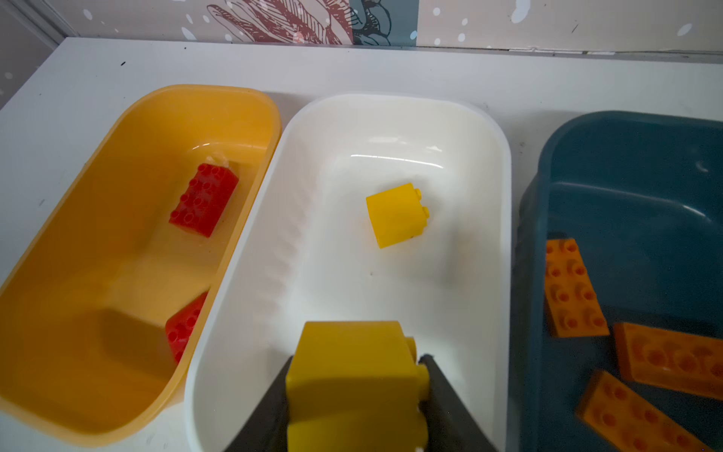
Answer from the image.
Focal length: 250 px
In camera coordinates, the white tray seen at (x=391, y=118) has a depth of twenty-one centimetres.
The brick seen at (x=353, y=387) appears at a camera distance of seven centimetres.
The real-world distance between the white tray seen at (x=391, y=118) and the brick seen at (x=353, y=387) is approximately nineteen centimetres.
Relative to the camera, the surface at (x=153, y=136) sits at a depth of twenty-five centimetres.
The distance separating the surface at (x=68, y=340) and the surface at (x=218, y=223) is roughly fourteen centimetres.
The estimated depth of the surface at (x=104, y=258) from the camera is twenty-three centimetres.
